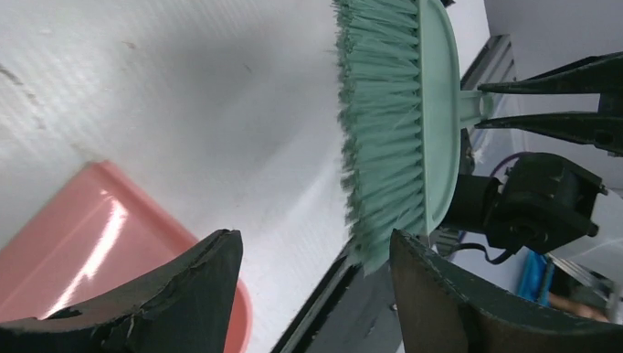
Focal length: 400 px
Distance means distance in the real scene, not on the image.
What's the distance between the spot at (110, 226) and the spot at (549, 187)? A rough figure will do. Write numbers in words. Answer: Three hundred forty-four millimetres.
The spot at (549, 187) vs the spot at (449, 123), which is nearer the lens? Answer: The spot at (449, 123).
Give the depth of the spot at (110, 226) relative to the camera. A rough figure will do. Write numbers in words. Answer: One hundred ninety-four millimetres.
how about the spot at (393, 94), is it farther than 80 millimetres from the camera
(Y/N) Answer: Y.
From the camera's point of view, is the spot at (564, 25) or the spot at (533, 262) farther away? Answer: The spot at (533, 262).
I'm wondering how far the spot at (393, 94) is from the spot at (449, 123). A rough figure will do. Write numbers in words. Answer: Sixty-two millimetres.
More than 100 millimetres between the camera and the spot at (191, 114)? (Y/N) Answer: Y.
